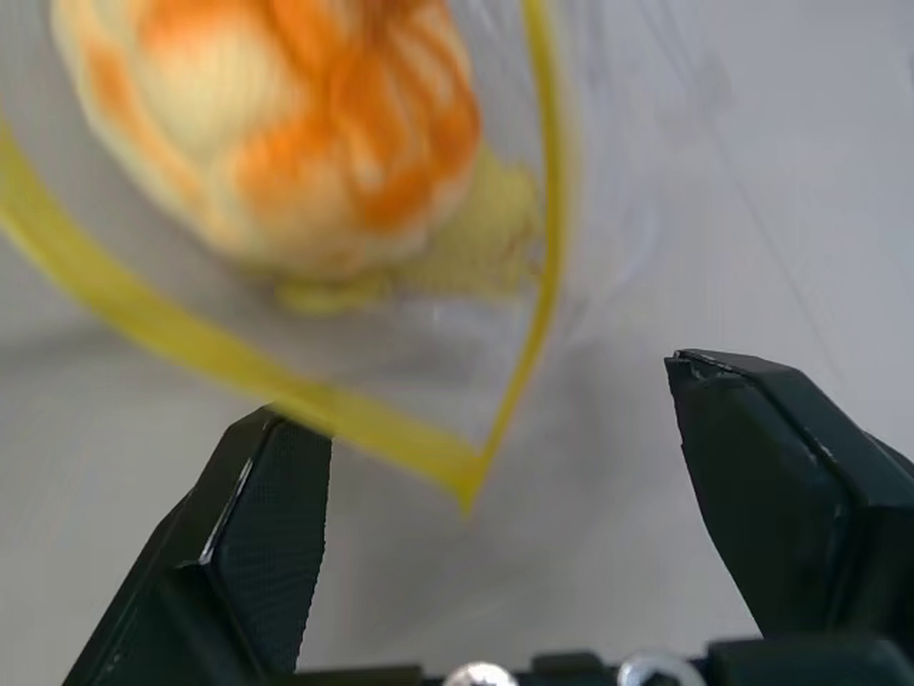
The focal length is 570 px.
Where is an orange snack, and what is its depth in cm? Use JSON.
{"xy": [303, 132], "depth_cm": 8.3}
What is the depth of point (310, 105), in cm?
8.2
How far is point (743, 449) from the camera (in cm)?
7.3
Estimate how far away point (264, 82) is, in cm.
8.0
